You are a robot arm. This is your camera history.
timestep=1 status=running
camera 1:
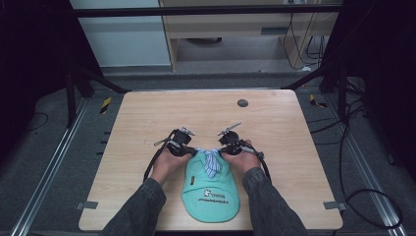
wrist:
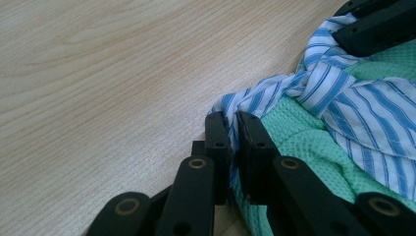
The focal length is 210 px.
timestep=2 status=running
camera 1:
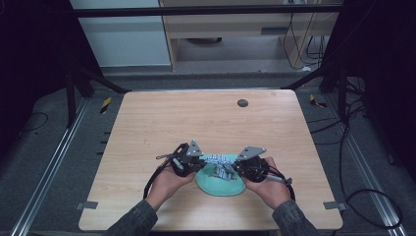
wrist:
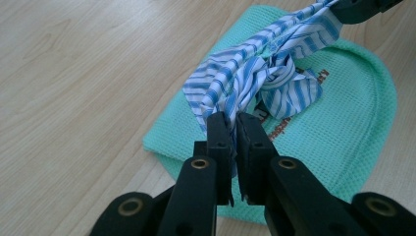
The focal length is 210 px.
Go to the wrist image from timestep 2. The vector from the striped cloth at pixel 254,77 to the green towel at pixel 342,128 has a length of 10.0 centimeters.
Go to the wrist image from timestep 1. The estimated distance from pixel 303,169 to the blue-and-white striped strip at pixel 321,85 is 5.4 centimeters.
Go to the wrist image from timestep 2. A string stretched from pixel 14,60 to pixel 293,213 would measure 27.6 centimeters.
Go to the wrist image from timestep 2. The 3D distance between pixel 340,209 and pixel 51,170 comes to 19.1 centimeters.
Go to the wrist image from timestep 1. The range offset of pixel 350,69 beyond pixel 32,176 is 2.0 centimeters.
